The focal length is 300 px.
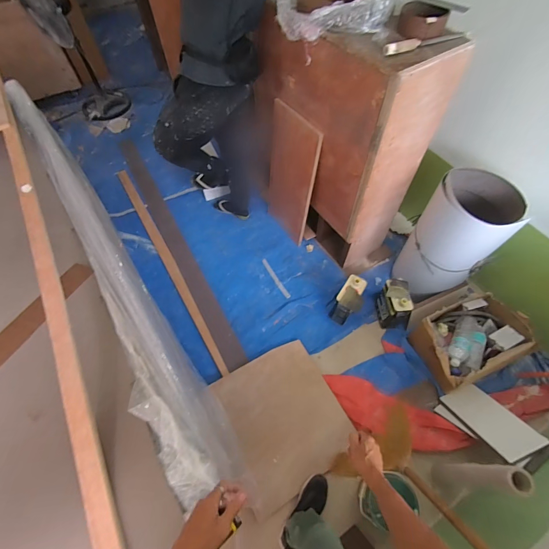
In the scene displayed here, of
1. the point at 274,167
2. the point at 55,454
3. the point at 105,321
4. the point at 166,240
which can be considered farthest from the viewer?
the point at 166,240

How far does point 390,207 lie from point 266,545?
1501 millimetres

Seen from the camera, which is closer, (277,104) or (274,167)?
(277,104)

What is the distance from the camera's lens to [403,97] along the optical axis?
0.939m

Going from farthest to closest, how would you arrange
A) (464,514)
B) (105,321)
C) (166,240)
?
(166,240) → (464,514) → (105,321)

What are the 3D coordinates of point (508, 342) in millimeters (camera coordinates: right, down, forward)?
(1056, 304, 1362)

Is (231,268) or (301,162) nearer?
(301,162)

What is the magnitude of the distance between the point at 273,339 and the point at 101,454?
97.6cm

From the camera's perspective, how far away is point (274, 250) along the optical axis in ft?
6.260

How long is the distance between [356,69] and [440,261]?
33.51 inches

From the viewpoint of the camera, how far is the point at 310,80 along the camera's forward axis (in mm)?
1204

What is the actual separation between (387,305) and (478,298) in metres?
0.427

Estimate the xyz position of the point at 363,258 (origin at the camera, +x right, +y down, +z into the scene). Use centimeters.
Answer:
(51.2, -9.3, 173.9)

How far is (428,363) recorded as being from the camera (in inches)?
55.91

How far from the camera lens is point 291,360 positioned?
4.901 ft

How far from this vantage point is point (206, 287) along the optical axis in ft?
5.686

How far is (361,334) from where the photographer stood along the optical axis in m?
1.593

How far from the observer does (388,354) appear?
151.0 cm

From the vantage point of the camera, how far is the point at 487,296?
145.4 cm

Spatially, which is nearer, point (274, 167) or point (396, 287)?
point (396, 287)

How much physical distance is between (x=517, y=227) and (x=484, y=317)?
0.487 meters

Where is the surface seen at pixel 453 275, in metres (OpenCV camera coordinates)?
(0.821, 0.005, 1.391)

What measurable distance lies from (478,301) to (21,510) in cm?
175.9
